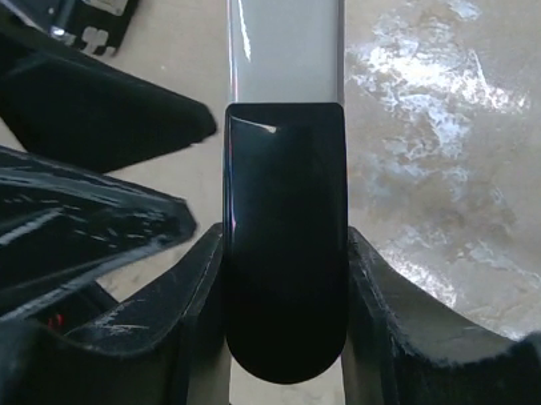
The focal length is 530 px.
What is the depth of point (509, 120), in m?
0.288
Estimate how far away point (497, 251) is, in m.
0.285
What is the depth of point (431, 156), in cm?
31.2
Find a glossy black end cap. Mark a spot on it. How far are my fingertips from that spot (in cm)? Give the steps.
Where the fingertips would meet: at (288, 236), depth ≈ 14.9 cm
Glossy black end cap: at (284, 164), depth ≈ 11.3 cm
Ahead = object depth - fingertip depth = 11.3 - 14.9 = -3.6 cm
Right of the fingertips ≈ 0.0 cm
Down from the fingertips ≈ -2.0 cm
Total distance = √(ahead² + right² + down²) = √((-3.6)² + 0.0² + (-2.0)²) = 4.1 cm
